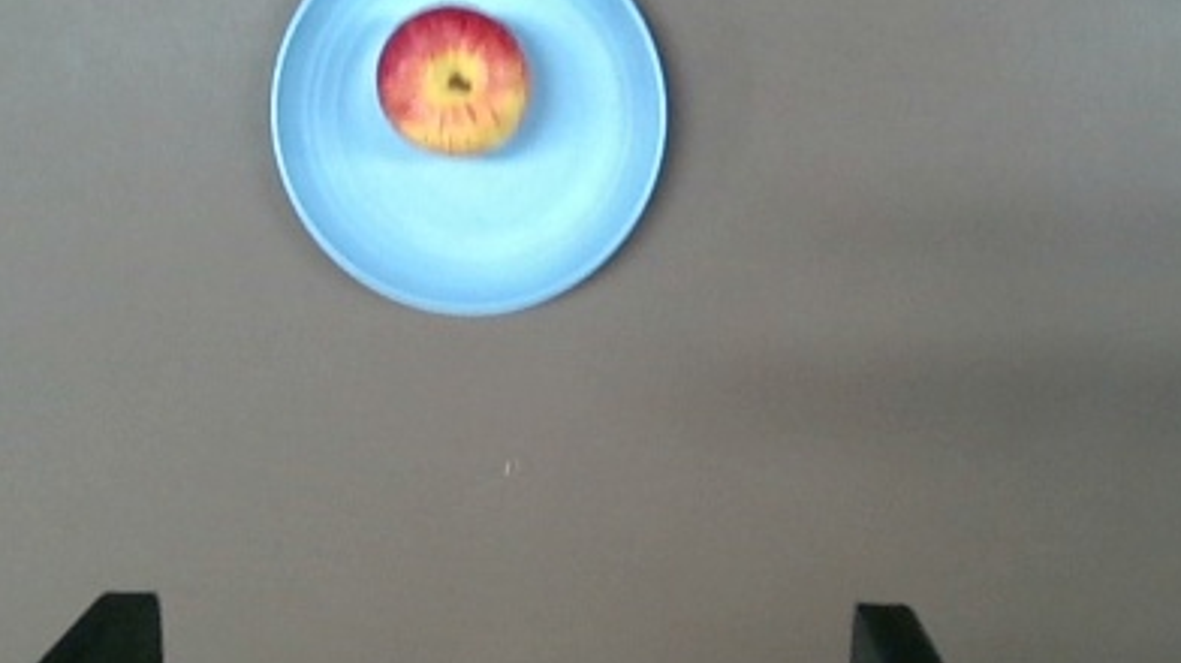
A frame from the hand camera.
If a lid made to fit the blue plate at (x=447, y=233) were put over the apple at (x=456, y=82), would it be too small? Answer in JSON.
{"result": "no"}

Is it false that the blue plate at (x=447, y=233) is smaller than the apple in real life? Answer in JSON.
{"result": "yes"}

